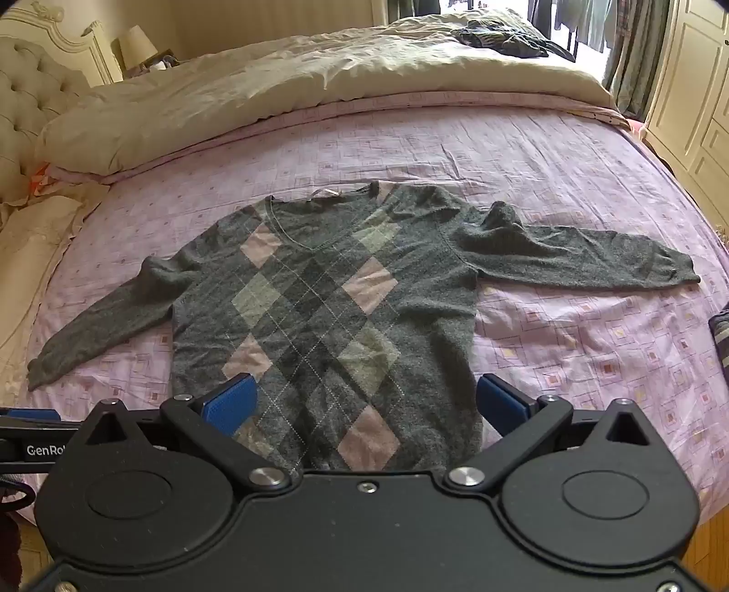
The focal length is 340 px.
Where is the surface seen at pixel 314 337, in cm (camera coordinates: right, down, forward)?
(-6.2, 4.3, 38.6)

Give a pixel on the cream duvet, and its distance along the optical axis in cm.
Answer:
(274, 91), 65.6 cm

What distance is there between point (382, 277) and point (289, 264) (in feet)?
0.431

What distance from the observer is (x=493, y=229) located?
0.433m

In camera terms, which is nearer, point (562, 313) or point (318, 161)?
point (562, 313)

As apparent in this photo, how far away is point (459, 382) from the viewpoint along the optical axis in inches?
13.05

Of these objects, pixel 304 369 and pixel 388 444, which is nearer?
pixel 388 444

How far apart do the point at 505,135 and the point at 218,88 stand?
2.377ft

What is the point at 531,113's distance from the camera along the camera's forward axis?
0.669 metres

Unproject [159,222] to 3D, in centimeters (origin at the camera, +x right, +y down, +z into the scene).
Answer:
(-41.1, -15.1, 56.4)

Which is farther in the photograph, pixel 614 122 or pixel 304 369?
pixel 614 122

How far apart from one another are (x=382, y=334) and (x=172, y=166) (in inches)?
27.35

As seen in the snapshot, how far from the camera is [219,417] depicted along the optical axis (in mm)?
99

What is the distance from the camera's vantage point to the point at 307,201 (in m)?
0.522

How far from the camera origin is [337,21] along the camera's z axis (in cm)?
154.5

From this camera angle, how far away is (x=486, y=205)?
0.490m

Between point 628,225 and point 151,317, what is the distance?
0.773 meters

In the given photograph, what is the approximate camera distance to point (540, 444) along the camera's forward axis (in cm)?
6.7
